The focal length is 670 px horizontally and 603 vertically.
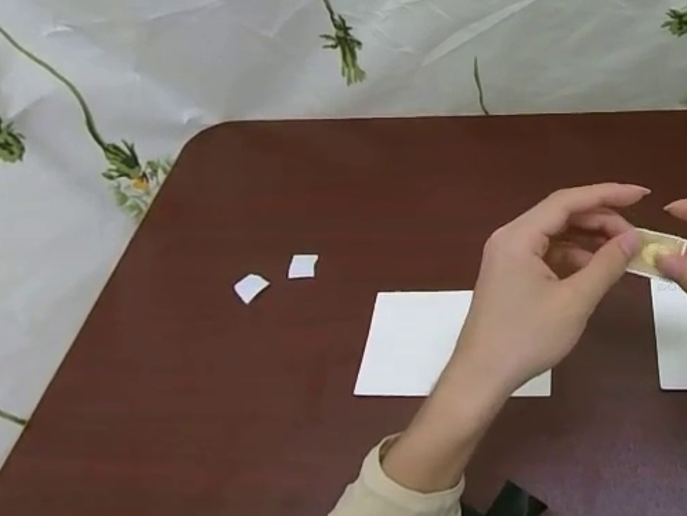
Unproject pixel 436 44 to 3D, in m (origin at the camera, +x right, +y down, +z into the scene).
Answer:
(0.075, -0.206, 0.569)

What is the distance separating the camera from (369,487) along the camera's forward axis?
0.34m

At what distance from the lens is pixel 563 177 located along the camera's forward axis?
0.65m

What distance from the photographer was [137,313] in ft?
2.06

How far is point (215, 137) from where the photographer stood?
76.6cm

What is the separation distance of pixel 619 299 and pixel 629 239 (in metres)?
0.20

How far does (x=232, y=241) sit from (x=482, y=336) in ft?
1.24

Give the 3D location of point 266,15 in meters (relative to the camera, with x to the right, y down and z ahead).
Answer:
(-0.068, -0.231, 0.591)

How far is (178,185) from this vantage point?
2.375 ft

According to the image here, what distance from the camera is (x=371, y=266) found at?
1.958 feet

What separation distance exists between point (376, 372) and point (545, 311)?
23.8 cm

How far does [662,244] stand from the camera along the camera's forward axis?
1.054 feet

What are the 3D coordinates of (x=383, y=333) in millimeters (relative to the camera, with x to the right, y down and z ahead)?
(32, 65, 547)

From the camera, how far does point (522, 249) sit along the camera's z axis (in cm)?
31.3

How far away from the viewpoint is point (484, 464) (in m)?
0.48

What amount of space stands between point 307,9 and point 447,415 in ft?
1.37
